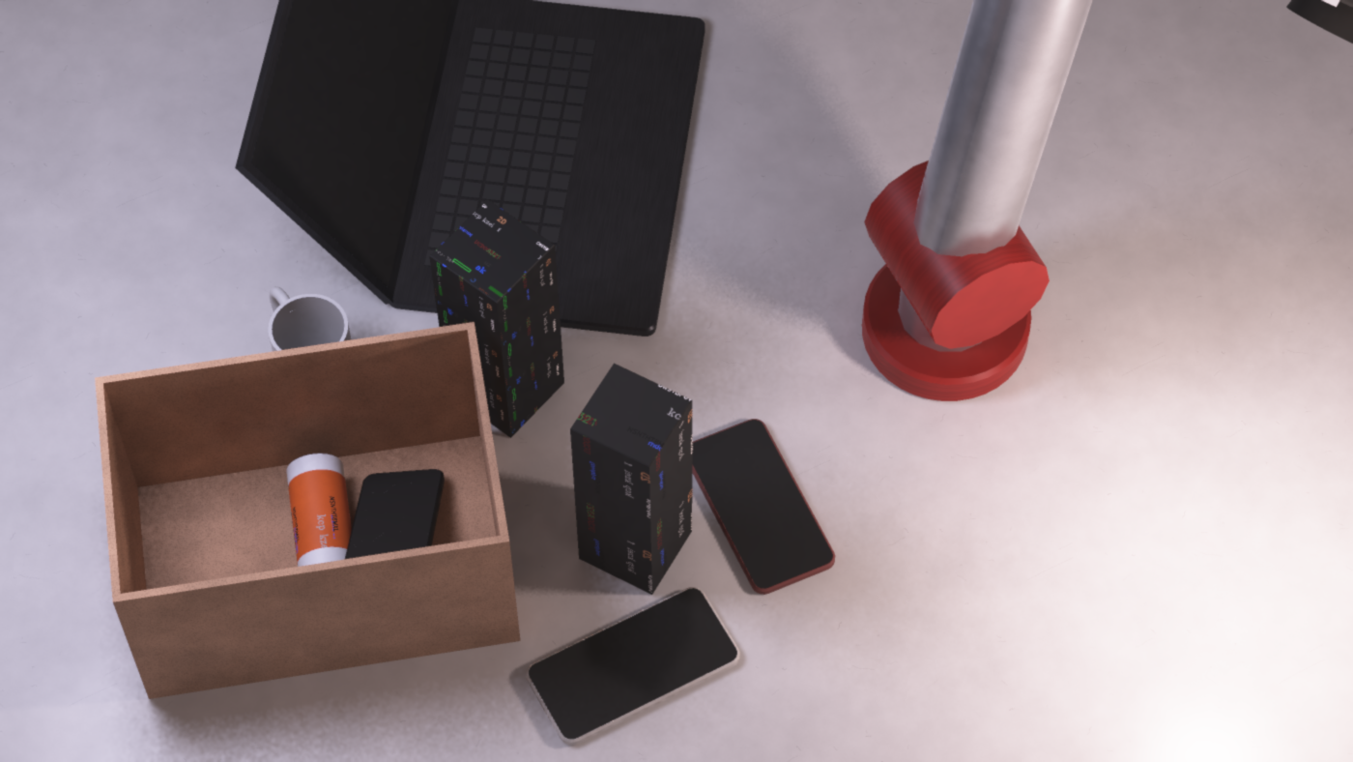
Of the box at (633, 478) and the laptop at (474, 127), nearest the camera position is the box.
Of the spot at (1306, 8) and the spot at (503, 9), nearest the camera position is the spot at (1306, 8).
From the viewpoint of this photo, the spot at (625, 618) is 2.34 m away.
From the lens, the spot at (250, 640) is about 2.26 m away.
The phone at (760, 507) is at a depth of 2.39 m.
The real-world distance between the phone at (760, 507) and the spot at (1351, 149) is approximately 0.65 m.
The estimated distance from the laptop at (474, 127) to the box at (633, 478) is 0.51 m.
